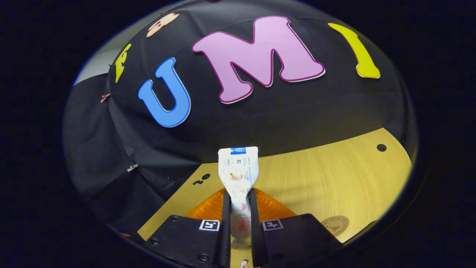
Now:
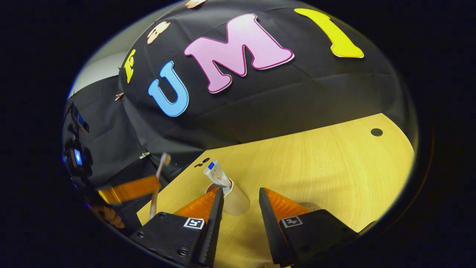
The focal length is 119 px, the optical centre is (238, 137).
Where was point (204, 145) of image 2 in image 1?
[200, 158]
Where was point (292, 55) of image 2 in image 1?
[323, 70]
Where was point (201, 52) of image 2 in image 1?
[216, 50]
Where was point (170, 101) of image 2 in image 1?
[166, 107]
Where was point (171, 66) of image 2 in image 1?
[172, 65]
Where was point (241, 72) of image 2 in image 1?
[266, 82]
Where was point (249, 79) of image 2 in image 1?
[273, 92]
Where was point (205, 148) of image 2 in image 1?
[201, 161]
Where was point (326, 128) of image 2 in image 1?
[337, 144]
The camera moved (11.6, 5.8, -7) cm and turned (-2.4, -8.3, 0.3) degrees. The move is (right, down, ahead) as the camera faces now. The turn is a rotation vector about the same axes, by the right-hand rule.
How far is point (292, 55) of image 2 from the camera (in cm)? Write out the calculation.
Same point in image 1: (323, 70)
Lens distortion: too large to triangulate
Depth by eye ≈ 26.6 cm
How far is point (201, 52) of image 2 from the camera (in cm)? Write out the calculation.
Same point in image 1: (216, 50)
Lens distortion: too large to triangulate
Depth by eye ≈ 34.3 cm
